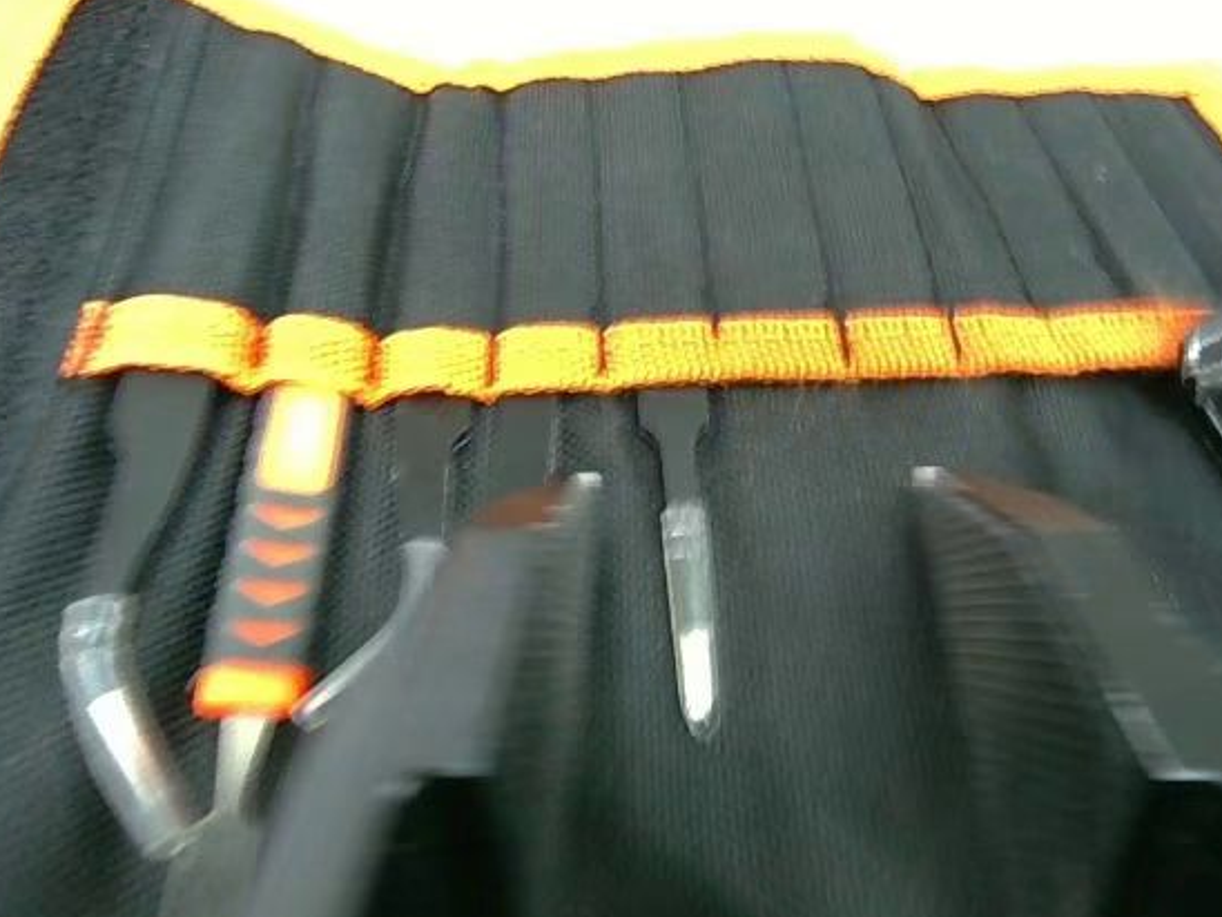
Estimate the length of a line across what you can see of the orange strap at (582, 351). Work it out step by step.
True size ≈ 14.9 cm
Endpoints: (70, 348), (1178, 356)
Size in pixels = sqrt((1178 - 70)^2 + (356 - 348)^2) = 1108 px
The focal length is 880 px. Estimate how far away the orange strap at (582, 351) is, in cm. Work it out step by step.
Distance from the camera = focal length * true size / size in pixels = 880 * 14.9 / 1108 = 11.8 cm
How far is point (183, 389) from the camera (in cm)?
10.6
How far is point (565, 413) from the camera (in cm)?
11.6
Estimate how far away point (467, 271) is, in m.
0.128
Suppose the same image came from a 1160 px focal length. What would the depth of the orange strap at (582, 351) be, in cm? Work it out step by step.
Distance from the camera = focal length * true size / size in pixels = 1160 * 14.9 / 1108 = 15.6 cm
